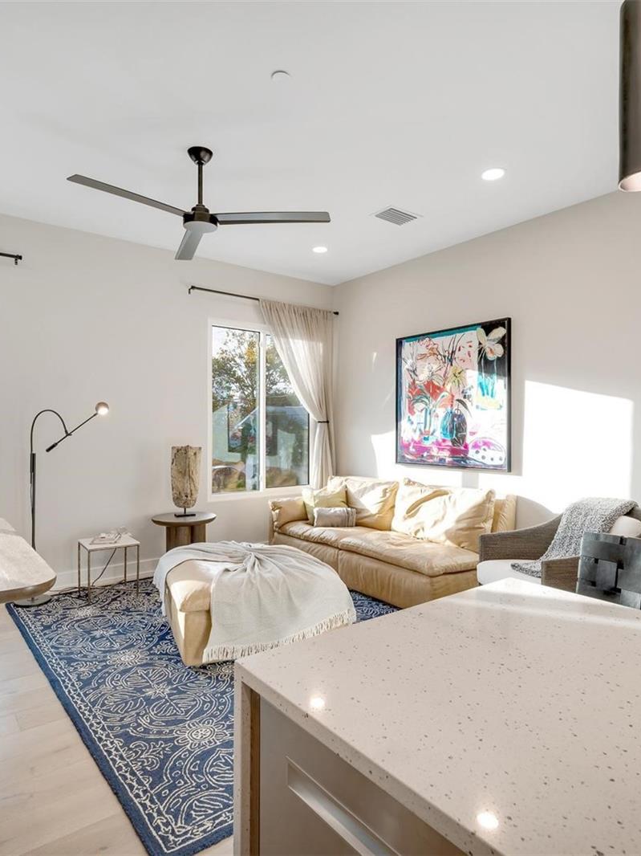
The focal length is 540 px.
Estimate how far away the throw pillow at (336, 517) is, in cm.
473.8
